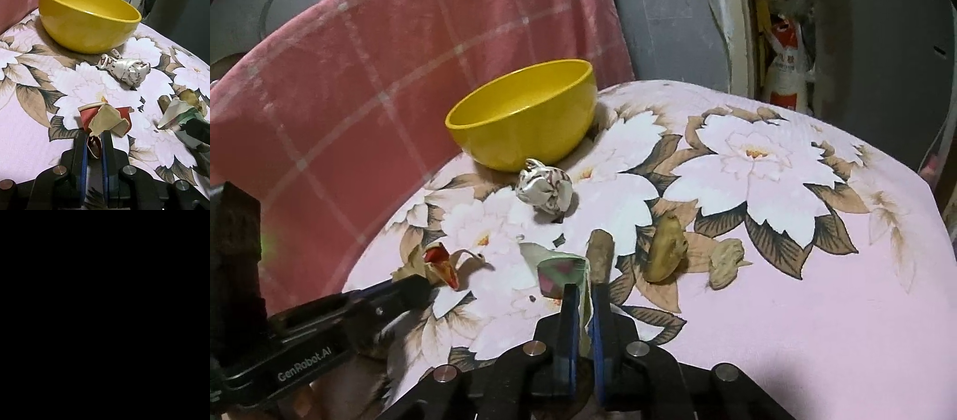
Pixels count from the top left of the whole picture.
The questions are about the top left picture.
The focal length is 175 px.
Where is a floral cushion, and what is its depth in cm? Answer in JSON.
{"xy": [0, 116], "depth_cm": 11.1}
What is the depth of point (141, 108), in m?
0.185
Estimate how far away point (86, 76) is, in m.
0.185
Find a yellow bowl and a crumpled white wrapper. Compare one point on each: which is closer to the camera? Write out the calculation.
Yellow bowl: pixel (88, 19), depth ≈ 16.2 cm
Crumpled white wrapper: pixel (126, 69), depth ≈ 18.8 cm
Comparison: 16.2 < 18.8
Closer to the camera: yellow bowl
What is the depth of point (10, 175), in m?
0.087
